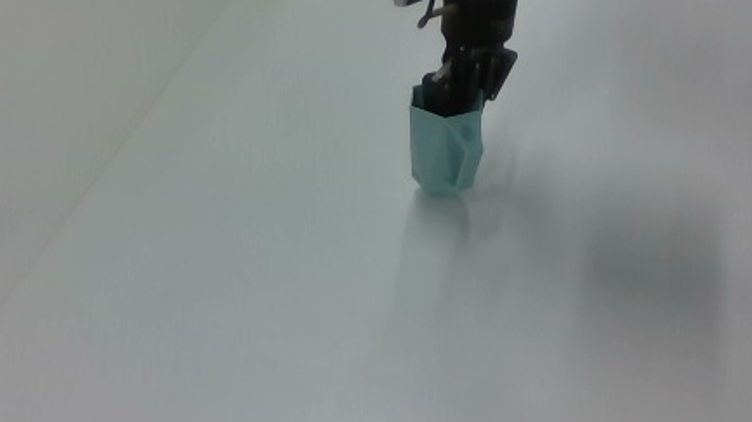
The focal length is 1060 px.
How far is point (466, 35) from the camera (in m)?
1.088
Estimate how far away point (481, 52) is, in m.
1.123
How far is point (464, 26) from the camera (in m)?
1.084
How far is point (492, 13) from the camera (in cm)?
107.0
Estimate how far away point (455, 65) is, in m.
1.106
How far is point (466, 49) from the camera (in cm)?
110.2
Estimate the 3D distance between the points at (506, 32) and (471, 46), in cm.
3.8
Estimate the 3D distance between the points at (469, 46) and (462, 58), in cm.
1.4
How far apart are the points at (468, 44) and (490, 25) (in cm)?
3.4
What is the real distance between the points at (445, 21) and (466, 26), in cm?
3.0
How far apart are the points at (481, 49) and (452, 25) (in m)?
0.049
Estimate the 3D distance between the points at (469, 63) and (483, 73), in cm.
3.4
